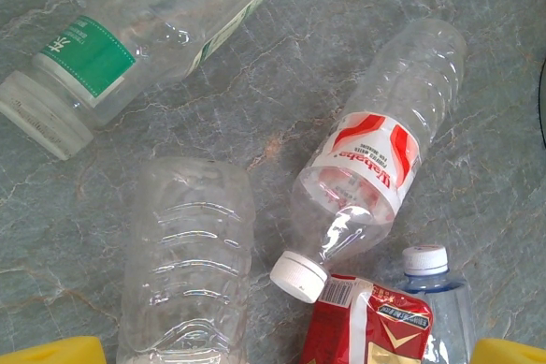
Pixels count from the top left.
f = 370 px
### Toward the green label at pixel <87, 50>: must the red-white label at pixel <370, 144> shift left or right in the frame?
Left

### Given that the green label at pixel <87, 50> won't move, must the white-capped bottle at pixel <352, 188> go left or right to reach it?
Left

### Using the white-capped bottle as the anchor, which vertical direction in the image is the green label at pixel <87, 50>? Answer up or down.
Up

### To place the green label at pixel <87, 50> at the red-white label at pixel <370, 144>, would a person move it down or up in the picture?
Down

